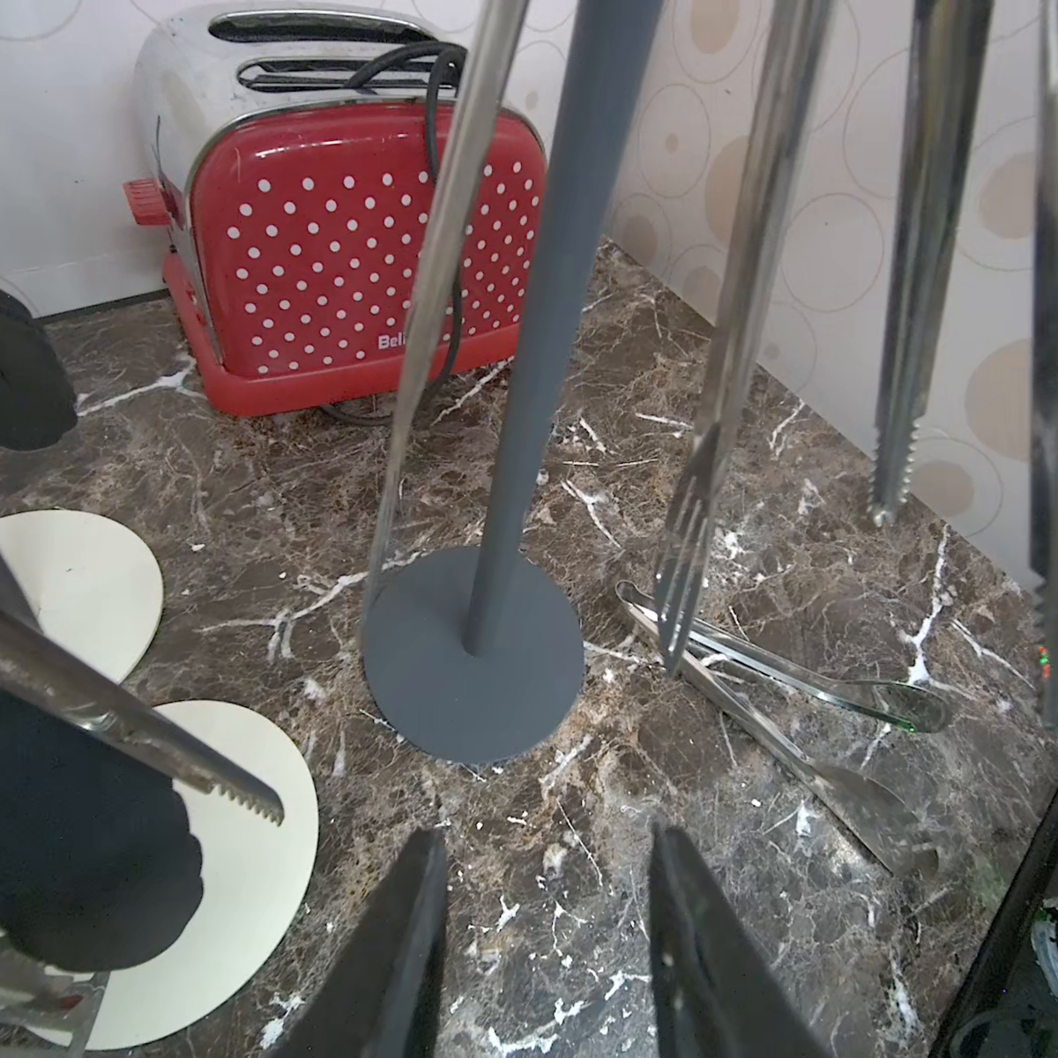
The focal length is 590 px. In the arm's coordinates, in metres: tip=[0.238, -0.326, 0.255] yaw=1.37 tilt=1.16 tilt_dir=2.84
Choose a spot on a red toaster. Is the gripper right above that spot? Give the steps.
Red toaster: at (291, 189)
Where the gripper would land: (433, 979)
Gap right in the picture ≈ -0.133 m
Gap up in the picture ≈ 0.335 m
Picture right, in the arm's axes = (cos(yaw), sin(yaw)) = (cos(1.37), sin(1.37)) = (0.199, 0.980)
Picture up, in the arm's axes = (-sin(yaw), cos(yaw)) = (-0.980, 0.199)
Move = gap right × picture right + gap up × picture up = -0.133 × (0.199, 0.980) + 0.335 × (-0.980, 0.199) = (-0.355, -0.064) m
Target = tip + move = (0.238, -0.326) + (-0.355, -0.064) = (-0.117, -0.390) m
Distance to move = √((-0.355)² + (-0.064)²) = 0.361 m
Lined up (within 0.02 m)? 0.361 ≥ 0.02, so no
